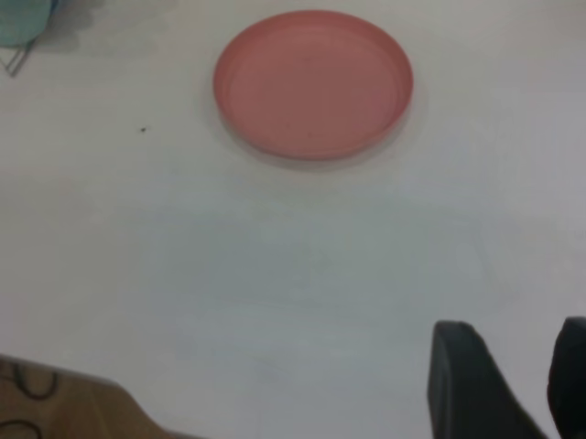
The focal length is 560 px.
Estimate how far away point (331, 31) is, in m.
0.626
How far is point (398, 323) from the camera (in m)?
0.452
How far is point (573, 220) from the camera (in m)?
0.498
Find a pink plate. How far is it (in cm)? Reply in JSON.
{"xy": [314, 84], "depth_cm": 58.9}
